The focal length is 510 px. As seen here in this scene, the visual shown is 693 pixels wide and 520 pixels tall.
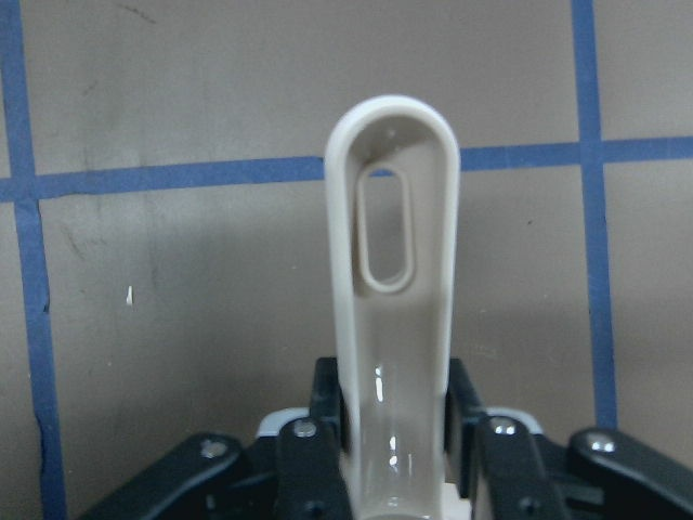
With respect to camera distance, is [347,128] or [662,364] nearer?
[347,128]

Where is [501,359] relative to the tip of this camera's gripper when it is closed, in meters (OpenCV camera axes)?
(0.051, 0.004, 0.058)

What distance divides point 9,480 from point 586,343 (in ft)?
0.82

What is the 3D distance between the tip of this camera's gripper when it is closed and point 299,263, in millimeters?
74

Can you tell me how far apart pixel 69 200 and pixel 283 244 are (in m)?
0.09

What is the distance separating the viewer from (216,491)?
0.319 feet

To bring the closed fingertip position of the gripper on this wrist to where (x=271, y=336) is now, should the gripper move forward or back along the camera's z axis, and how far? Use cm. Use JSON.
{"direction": "forward", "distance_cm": 5.4}

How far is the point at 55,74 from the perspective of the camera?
208 millimetres

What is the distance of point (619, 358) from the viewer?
219 mm

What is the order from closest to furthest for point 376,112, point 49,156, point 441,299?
1. point 376,112
2. point 441,299
3. point 49,156

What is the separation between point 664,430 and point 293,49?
0.752 ft

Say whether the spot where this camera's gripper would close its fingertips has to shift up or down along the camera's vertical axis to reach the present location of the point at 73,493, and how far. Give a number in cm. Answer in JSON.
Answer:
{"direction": "down", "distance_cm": 6.0}

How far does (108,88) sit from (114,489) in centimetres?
16.7

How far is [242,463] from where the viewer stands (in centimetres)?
10.5

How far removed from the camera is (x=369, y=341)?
147 mm

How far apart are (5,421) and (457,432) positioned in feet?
0.63

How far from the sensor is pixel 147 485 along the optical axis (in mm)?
91

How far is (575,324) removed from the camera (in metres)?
0.22

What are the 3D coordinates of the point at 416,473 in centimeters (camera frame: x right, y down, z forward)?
(1.9, 6.7, 15.8)

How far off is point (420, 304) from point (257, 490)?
0.07 meters

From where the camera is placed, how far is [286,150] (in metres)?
0.21

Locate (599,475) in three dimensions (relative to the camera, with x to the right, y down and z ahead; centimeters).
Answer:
(4.8, 4.2, 9.9)

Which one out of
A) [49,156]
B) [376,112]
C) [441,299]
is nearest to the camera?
[376,112]

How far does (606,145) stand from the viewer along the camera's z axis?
0.715 feet

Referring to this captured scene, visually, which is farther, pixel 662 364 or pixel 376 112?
pixel 662 364

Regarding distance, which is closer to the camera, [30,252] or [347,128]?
[347,128]

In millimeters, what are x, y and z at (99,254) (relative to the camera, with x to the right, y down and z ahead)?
(-106, -2, 210)
